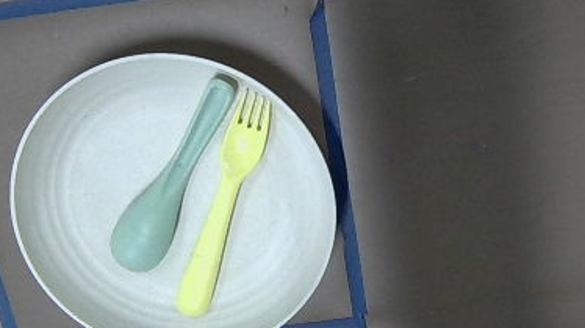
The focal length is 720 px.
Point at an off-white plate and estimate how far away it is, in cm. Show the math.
Location: (80, 186)
Opposite edges: (10, 205), (335, 205)
Size in the image = 335 - 10 = 325 px
True size ≈ 20.8 cm
Distance from the camera = focal length · true size / size in the image = 720 · 20.8 / 325 = 46.1 cm
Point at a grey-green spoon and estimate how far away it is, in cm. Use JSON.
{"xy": [166, 199], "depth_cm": 46.6}
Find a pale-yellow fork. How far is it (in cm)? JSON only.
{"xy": [224, 202], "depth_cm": 46.2}
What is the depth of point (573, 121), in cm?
45.3
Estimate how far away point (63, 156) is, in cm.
45.8
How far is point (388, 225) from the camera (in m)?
0.475
